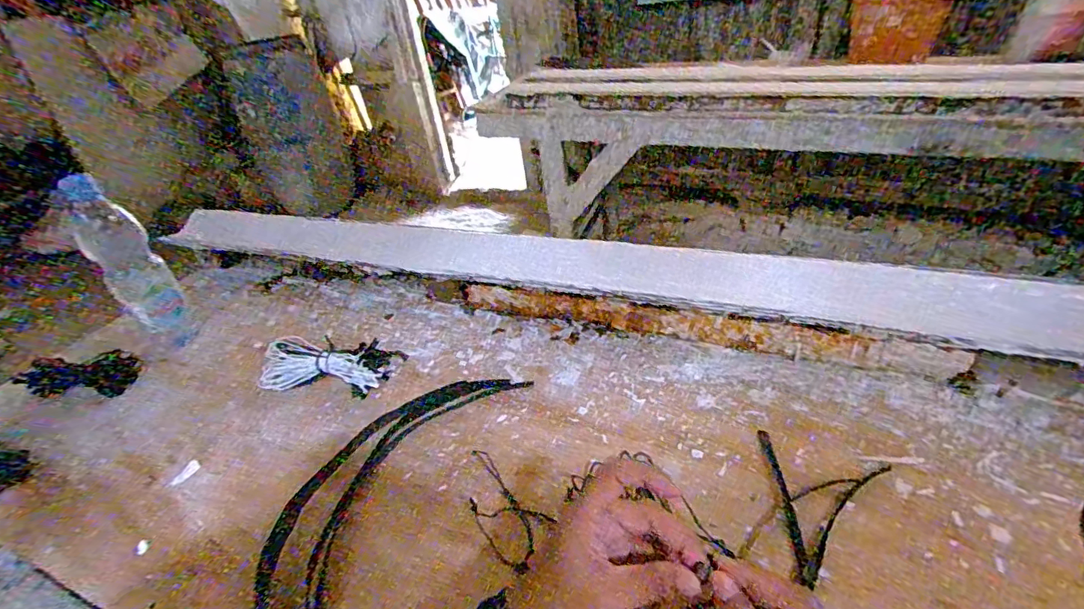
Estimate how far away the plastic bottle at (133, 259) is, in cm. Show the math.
Opposite edges: (65, 176), (189, 341)
Real size ≈ 25.9 cm
Apparent size = √((189 - 65)² + (341 - 176)²) = 206 px
Focal length ≈ 500 px
Distance = focal length × real size / apparent size = 500 × 25.9 / 206 = 62.9 cm
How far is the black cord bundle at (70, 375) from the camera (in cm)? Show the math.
Opposite edges: (12, 383), (141, 369)
Real size ≈ 17.2 cm
Apparent size = √((141 - 12)² + (383 - 369)²) = 130 px
Distance = focal length × real size / apparent size = 500 × 17.2 / 130 = 66.2 cm
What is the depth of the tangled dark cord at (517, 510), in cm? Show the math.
Opposite edges: (471, 452), (549, 527)
Real size ≈ 9.6 cm
Apparent size = √((549 - 471)² + (527 - 452)²) = 108 px
Distance = focal length × real size / apparent size = 500 × 9.6 / 108 = 44.4 cm
